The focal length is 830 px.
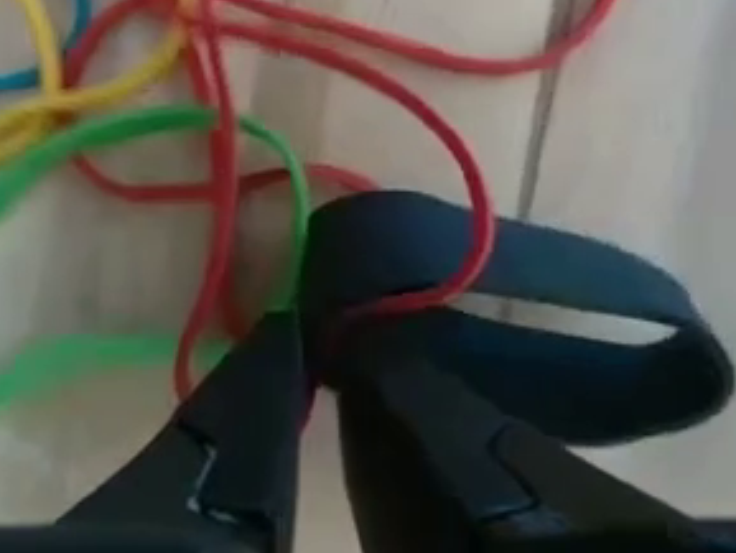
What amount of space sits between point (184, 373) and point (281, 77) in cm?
4.4

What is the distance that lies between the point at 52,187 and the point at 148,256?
16mm

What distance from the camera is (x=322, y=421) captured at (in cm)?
12.1

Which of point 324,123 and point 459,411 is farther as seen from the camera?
point 324,123

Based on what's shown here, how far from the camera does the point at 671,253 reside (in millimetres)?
139

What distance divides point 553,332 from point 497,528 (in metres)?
0.06

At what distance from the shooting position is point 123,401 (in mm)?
113

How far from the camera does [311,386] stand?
0.10m

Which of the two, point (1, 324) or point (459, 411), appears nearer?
point (459, 411)

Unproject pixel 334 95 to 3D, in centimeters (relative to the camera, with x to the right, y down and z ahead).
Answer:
(-0.5, -2.6, 12.1)

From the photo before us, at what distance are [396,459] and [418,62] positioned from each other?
0.211 ft

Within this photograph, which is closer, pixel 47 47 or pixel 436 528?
pixel 436 528

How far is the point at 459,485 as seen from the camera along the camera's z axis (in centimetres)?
7.0

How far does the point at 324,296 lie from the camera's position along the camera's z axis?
0.352ft

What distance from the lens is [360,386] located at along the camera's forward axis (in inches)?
3.75

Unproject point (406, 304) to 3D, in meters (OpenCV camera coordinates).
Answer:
(0.004, 0.003, 0.105)

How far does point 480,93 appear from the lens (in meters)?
0.13
